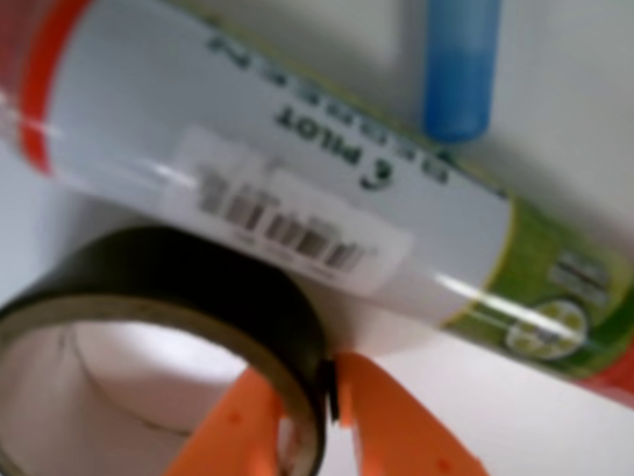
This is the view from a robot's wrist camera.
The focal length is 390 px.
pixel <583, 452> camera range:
8 centimetres.
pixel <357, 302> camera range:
6 centimetres.
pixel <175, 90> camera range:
3 centimetres.
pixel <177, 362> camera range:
7 centimetres.
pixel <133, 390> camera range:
7 centimetres.
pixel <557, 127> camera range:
5 centimetres.
